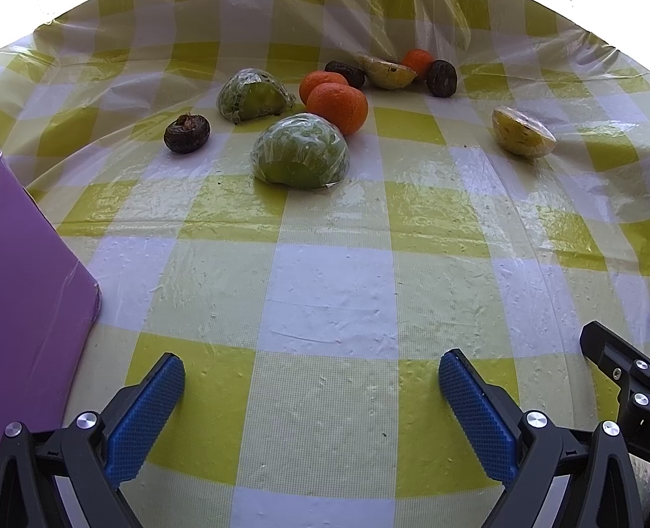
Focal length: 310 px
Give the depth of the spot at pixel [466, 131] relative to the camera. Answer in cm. Approx. 23.6 centimetres
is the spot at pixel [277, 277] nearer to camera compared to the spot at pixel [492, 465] Nope
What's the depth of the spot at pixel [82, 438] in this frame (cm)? Approx. 5.0 centimetres
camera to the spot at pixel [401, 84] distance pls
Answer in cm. Approx. 26.3 centimetres
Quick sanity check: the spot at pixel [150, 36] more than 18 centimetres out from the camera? Yep
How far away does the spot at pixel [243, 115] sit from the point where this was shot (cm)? Approx. 22.6 centimetres
